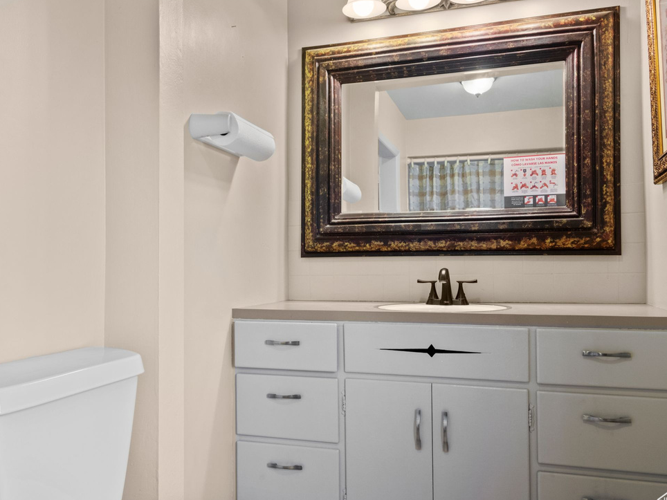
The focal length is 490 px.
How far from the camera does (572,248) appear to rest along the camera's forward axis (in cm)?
187

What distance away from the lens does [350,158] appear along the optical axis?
2172mm

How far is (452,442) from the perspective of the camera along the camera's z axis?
150 cm

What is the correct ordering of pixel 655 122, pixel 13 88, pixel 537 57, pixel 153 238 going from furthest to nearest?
pixel 537 57
pixel 655 122
pixel 153 238
pixel 13 88

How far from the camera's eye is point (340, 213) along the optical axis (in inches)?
84.6

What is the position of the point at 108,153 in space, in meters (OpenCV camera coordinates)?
(-0.60, -0.26, 1.31)

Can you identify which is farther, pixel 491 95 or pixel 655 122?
pixel 491 95

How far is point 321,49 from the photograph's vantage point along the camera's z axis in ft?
7.21

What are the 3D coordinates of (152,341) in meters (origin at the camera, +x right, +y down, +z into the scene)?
(-0.47, 0.24, 1.28)

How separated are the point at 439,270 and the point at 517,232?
1.10 ft

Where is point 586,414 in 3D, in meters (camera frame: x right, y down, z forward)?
(0.72, 0.47, 1.40)

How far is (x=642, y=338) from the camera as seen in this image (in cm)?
137

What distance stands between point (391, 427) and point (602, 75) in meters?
1.51

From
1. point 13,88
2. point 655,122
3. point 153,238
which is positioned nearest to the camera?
point 13,88

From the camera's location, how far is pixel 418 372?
1.54m

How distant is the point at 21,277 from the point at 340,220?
1297 mm

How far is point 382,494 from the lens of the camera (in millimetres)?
1559

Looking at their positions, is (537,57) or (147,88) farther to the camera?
(537,57)

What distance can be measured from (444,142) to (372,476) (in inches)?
51.7

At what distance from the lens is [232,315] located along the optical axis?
67.5 inches

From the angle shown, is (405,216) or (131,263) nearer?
(131,263)

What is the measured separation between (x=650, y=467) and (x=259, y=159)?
148cm

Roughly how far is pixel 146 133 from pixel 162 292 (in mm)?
419
